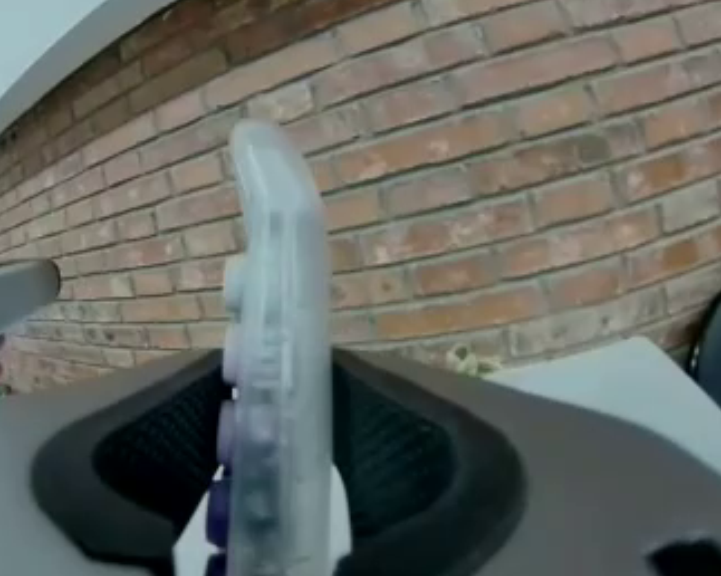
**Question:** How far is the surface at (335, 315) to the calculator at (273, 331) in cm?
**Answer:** roughly 42.2 centimeters

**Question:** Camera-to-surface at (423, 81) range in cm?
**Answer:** roughly 38.5 centimeters

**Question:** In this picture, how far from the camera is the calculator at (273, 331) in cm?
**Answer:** roughly 10.0 centimeters

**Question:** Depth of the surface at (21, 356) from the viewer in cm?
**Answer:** roughly 83.0 centimeters

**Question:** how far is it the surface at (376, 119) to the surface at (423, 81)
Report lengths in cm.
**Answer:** roughly 8.0 centimeters

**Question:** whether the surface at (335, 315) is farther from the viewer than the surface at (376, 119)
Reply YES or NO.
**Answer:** YES

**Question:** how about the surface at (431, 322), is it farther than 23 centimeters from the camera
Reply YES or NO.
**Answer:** YES

